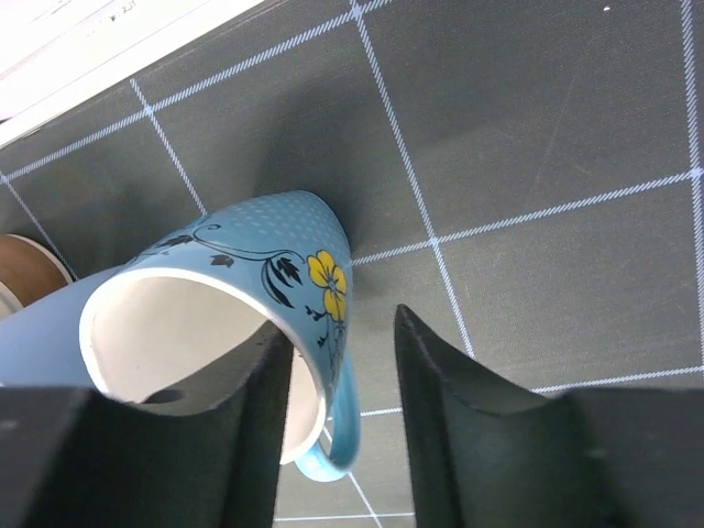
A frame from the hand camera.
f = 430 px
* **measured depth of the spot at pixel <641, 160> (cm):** 17.2
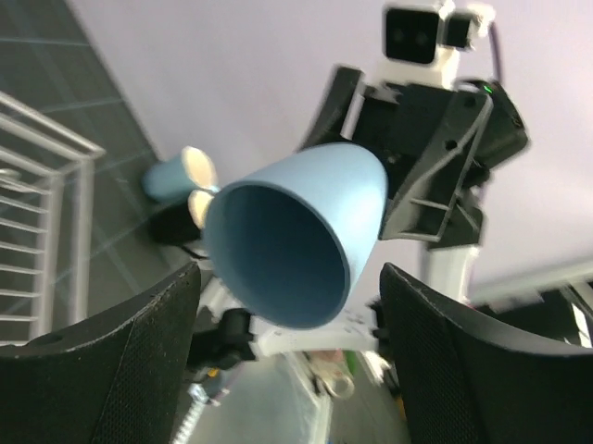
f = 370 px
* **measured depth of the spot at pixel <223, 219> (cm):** 17.5
